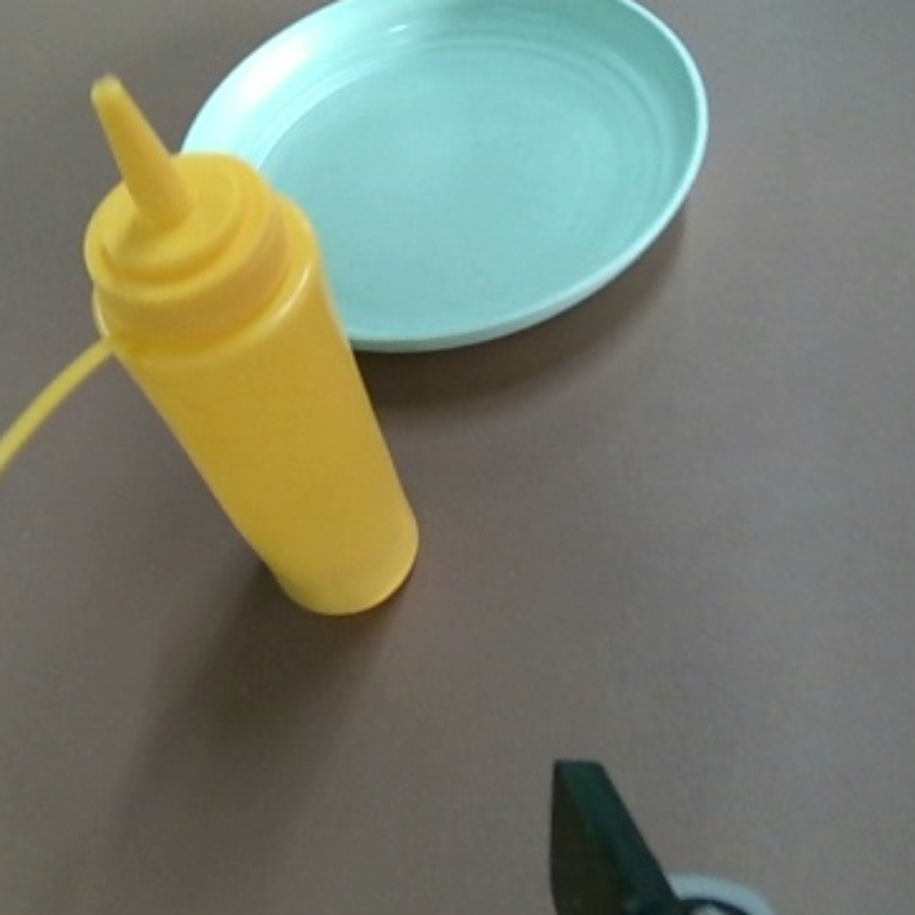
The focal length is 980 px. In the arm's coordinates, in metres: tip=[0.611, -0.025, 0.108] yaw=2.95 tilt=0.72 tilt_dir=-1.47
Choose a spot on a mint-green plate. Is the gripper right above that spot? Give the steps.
Mint-green plate: pixel (487, 137)
Going straight down, the gripper lands at: (398, 869)
Offset right in the picture ≈ 0.050 m
Offset up in the picture ≈ 0.264 m
Picture right, in the arm's axes = (cos(yaw), sin(yaw)) = (cos(2.95), sin(2.95)) = (-0.982, 0.190)
Picture up, in the arm's axes = (-sin(yaw), cos(yaw)) = (-0.190, -0.982)
Move = offset right · picture right + offset up · picture up = 0.050 · (-0.982, 0.190) + 0.264 · (-0.190, -0.982) = (-0.099, -0.250) m
New position = tip + move = (0.611, -0.025) + (-0.099, -0.250) = (0.512, -0.275) m
Distance to move = √((-0.099)² + (-0.250)²) = 0.269 m
Lined up (within 0.02 m)? 0.269 ≥ 0.02, so no
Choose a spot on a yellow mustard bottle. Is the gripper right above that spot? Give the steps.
Yellow mustard bottle: pixel (212, 301)
Going straight down, the gripper lands at: (398, 869)
Offset right in the picture ≈ -0.003 m
Offset up in the picture ≈ 0.077 m
Picture right, in the arm's axes = (cos(yaw), sin(yaw)) = (cos(2.95), sin(2.95)) = (-0.982, 0.190)
Picture up, in the arm's axes = (-sin(yaw), cos(yaw)) = (-0.190, -0.982)
Move = offset right · picture right + offset up · picture up = -0.003 · (-0.982, 0.190) + 0.077 · (-0.190, -0.982) = (-0.012, -0.076) m
New position = tip + move = (0.611, -0.025) + (-0.012, -0.076) = (0.599, -0.101) m
Distance to move = √((-0.012)² + (-0.076)²) = 0.077 m
Lined up (within 0.02 m)? 0.077 ≥ 0.02, so no
